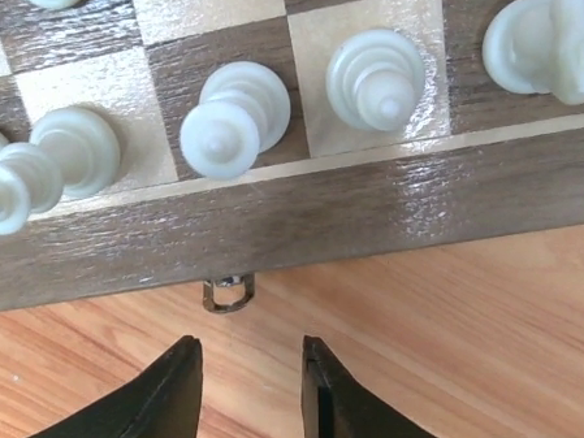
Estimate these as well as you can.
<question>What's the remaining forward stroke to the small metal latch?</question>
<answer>Still 2cm.</answer>
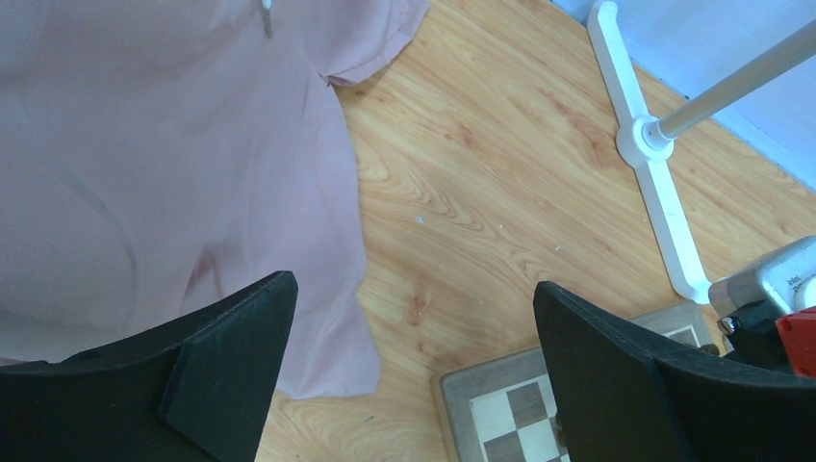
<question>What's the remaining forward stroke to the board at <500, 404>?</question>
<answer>Still 3cm.</answer>
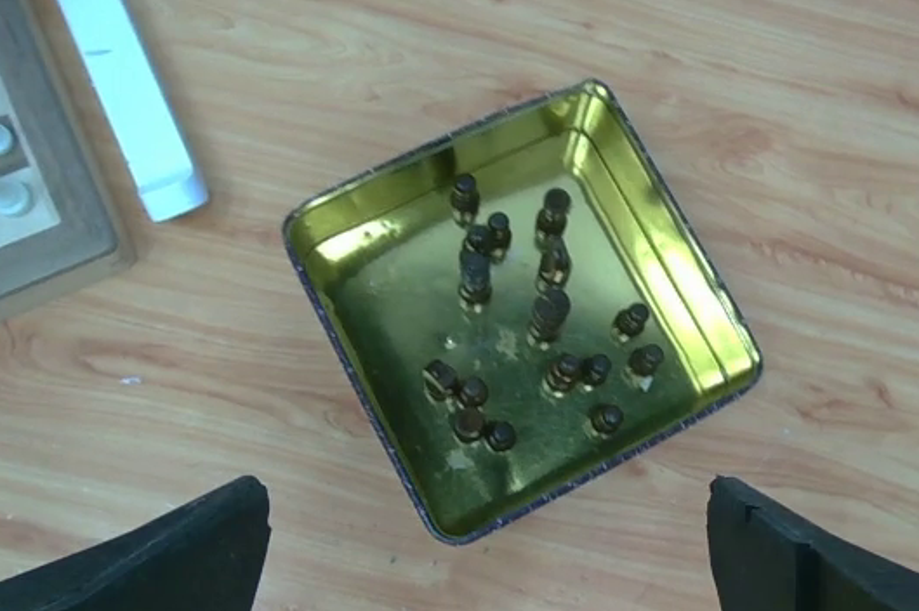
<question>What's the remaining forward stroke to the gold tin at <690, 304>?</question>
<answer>Still 20cm.</answer>
